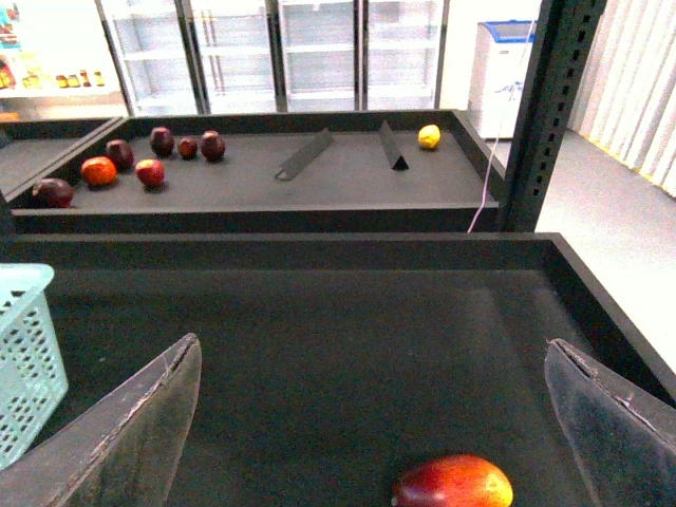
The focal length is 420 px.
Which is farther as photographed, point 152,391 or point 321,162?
point 321,162

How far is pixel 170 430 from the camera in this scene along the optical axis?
8.3cm

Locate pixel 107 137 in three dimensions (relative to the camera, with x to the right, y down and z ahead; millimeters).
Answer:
(-704, -368, 1270)

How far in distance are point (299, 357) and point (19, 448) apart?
34.9cm

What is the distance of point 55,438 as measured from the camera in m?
0.065

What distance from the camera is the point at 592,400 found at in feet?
0.271

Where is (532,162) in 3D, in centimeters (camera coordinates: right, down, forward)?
(32.4, -16.1, 69.7)

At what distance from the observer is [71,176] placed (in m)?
1.112

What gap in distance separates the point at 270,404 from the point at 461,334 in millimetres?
310

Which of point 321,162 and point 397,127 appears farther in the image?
point 397,127

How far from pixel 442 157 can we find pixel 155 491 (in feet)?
4.139

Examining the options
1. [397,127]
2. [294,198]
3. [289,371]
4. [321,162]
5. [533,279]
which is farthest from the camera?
[397,127]

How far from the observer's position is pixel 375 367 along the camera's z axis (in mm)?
605

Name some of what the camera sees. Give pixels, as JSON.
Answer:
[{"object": "chest freezer", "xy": [505, 66]}]

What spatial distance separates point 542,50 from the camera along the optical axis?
0.625 m

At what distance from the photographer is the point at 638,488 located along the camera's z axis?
0.073 meters

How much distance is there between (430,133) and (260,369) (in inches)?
37.51

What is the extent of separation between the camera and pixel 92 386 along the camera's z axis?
571 mm
